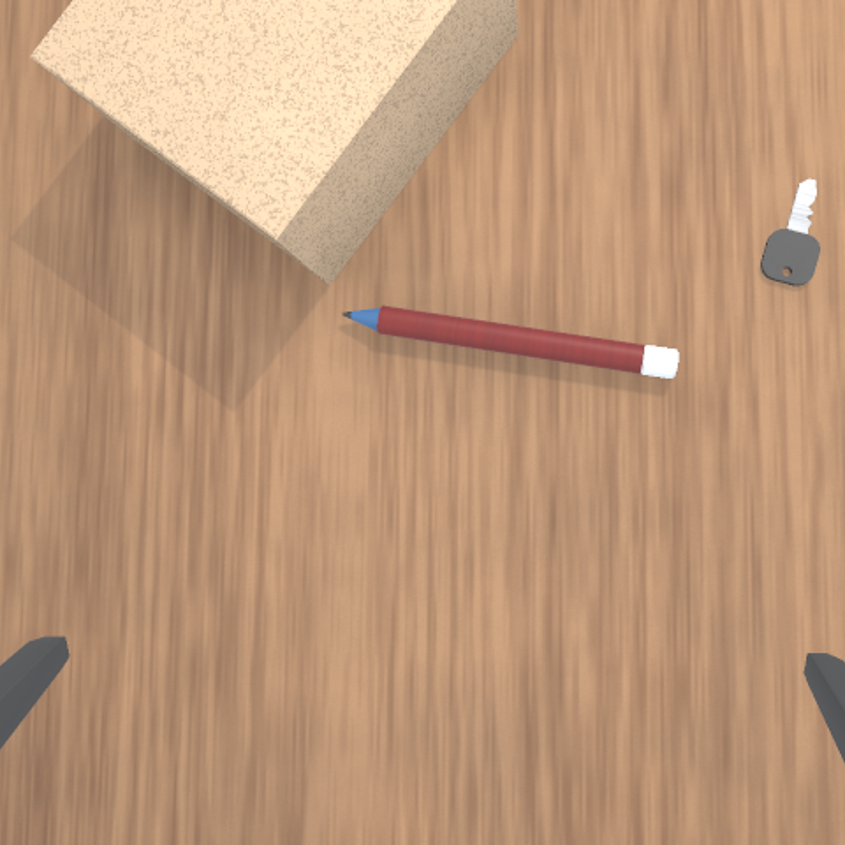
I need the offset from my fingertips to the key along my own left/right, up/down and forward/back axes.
right 12.1 centimeters, then up 1.7 centimeters, then forward 24.8 centimeters
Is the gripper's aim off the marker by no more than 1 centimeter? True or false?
false
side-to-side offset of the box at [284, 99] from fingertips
left 7.2 centimeters
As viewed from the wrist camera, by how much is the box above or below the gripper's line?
up 7.0 centimeters
